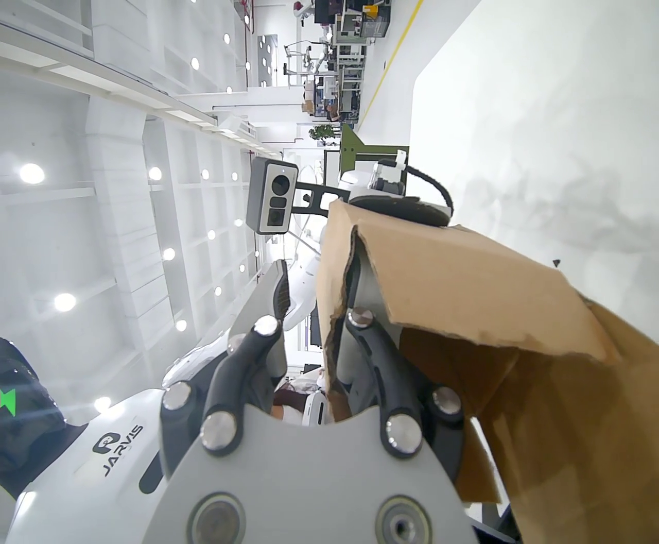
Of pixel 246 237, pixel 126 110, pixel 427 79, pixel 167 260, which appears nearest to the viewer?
pixel 427 79

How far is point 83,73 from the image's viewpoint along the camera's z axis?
8.606 ft

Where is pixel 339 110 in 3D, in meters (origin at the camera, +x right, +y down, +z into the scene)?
(0.237, -2.567, 4.272)

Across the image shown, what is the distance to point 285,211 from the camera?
21.9 cm

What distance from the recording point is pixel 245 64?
17.900 feet

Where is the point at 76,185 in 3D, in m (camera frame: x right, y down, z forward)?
(-3.573, -1.006, 3.243)

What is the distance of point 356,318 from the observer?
0.087 m

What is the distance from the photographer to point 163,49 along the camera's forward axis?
370.5 centimetres

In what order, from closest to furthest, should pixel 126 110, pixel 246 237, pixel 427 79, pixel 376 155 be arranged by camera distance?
1. pixel 427 79
2. pixel 376 155
3. pixel 126 110
4. pixel 246 237

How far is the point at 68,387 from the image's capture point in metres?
3.002

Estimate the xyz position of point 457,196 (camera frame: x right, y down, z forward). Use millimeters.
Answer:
(213, -96, 390)

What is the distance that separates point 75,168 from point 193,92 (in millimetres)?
2384

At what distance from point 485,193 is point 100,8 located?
518.9 cm

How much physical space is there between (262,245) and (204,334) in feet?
9.184

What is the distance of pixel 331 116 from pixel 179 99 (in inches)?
104.00

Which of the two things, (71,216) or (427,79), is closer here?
(427,79)

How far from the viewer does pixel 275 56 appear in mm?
5262

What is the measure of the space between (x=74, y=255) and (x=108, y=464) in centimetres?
443.9

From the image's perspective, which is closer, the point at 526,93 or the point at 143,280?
the point at 526,93

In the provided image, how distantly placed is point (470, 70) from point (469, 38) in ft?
0.158

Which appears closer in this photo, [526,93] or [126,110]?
[526,93]

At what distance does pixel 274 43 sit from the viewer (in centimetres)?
517.5

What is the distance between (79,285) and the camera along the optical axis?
327.2cm
